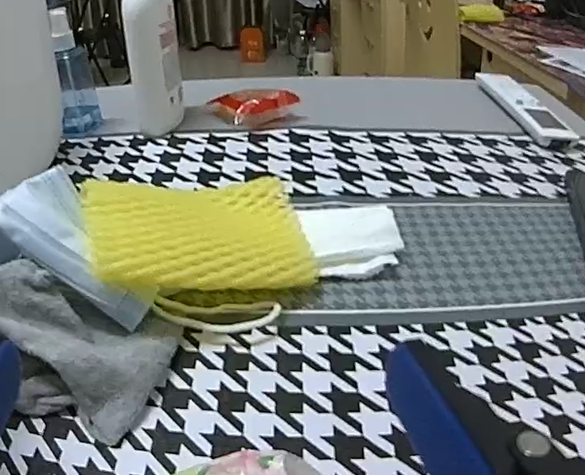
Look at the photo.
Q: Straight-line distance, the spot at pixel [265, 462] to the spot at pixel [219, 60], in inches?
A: 139.5 inches.
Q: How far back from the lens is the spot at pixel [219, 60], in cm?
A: 338.6 centimeters.
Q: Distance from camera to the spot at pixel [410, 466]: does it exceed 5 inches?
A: Yes.
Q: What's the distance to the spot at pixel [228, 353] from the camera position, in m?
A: 0.223 meters.
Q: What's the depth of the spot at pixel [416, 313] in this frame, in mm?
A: 247 millimeters.
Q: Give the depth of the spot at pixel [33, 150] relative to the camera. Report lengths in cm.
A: 34.3 centimeters.
